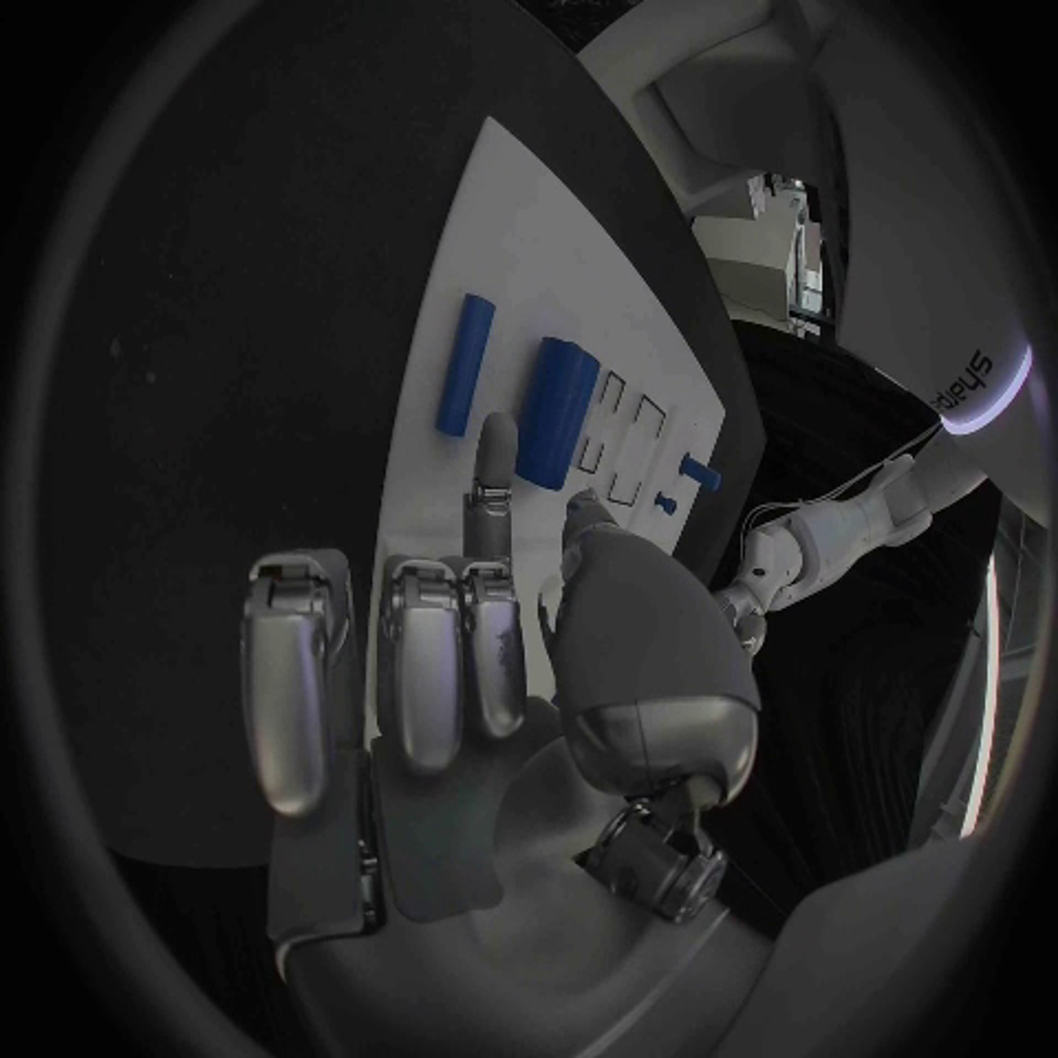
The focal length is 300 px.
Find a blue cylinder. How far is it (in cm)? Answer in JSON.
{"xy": [563, 380], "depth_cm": 13.4}
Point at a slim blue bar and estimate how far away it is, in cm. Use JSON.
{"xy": [474, 320], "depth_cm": 11.1}
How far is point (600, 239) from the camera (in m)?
0.142
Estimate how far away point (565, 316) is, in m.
0.149
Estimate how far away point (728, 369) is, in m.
0.308
